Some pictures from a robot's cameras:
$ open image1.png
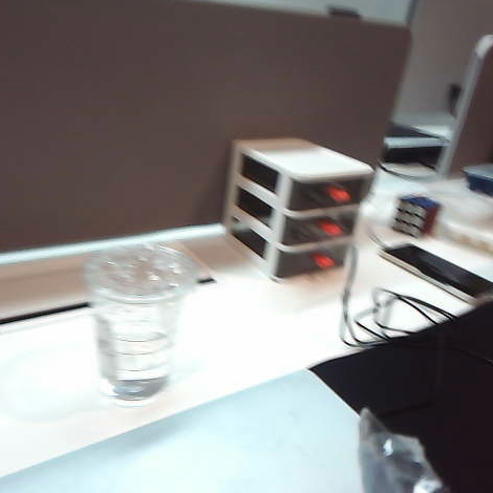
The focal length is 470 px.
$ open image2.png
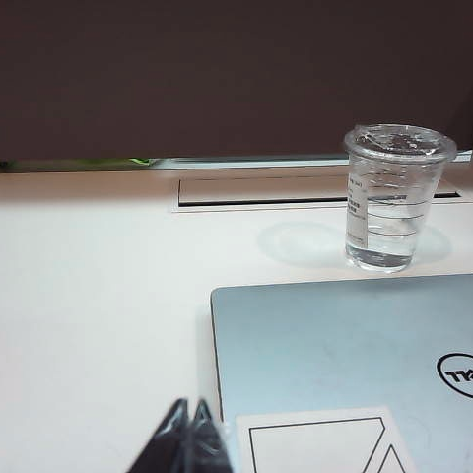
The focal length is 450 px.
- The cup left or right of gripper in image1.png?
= left
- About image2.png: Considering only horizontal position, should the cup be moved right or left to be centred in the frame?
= left
